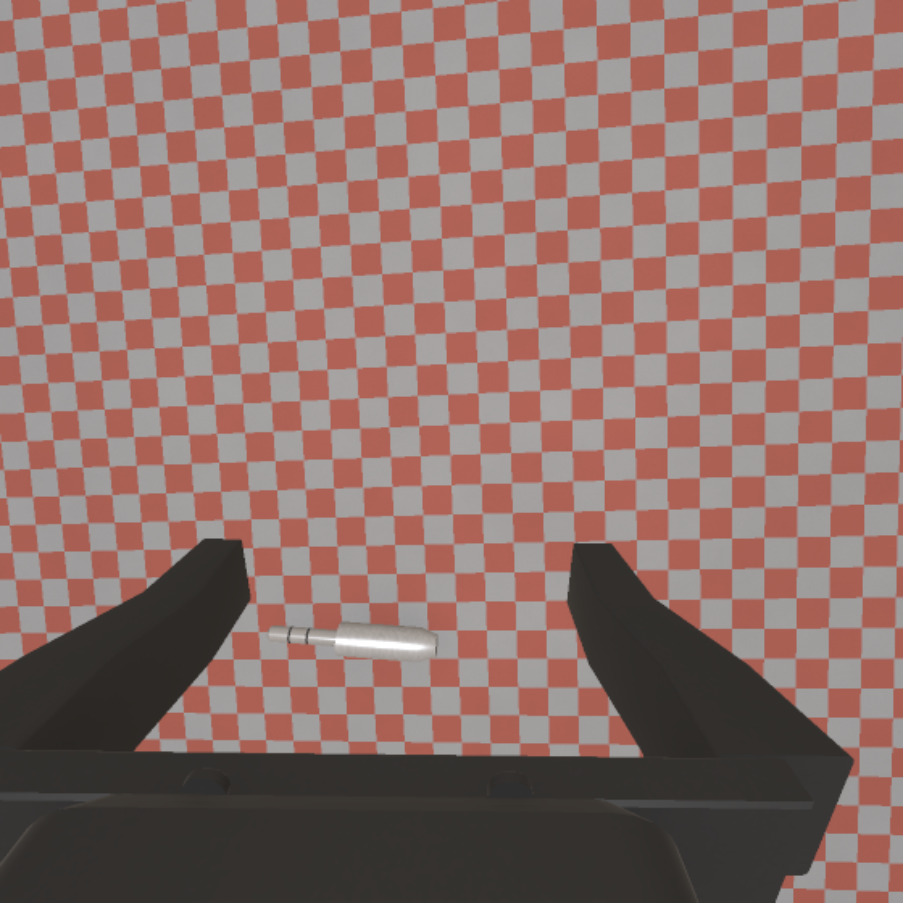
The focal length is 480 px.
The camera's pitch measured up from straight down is 6°.
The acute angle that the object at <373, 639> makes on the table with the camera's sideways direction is 2°.
